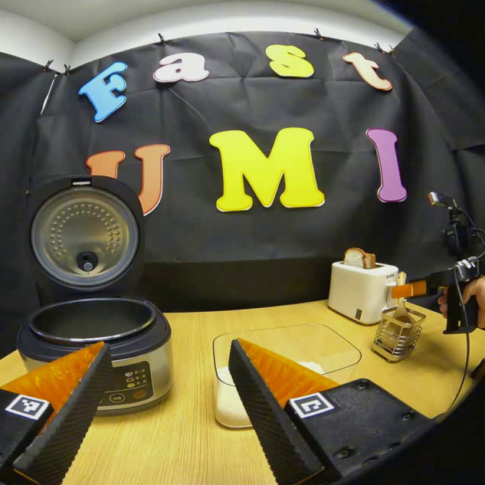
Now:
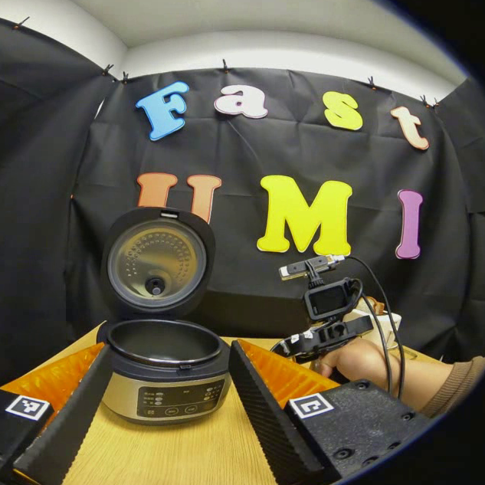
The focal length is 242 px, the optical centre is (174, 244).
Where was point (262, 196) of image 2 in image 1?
[214, 155]
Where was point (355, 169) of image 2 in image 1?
[313, 114]
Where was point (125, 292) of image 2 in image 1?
[57, 272]
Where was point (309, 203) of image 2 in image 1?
[267, 154]
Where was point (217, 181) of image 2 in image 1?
[166, 149]
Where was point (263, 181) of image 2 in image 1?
[213, 140]
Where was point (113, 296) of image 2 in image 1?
[45, 279]
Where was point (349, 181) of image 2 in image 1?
[308, 125]
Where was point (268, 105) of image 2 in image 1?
[209, 67]
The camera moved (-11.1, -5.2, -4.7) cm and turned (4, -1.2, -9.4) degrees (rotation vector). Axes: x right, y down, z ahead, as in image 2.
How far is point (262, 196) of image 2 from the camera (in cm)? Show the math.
Same point in image 1: (214, 155)
Lens distortion: too large to triangulate
Depth by eye ≈ 73.4 cm
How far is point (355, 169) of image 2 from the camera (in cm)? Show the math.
Same point in image 1: (313, 114)
Lens distortion: too large to triangulate
Depth by eye ≈ 61.8 cm
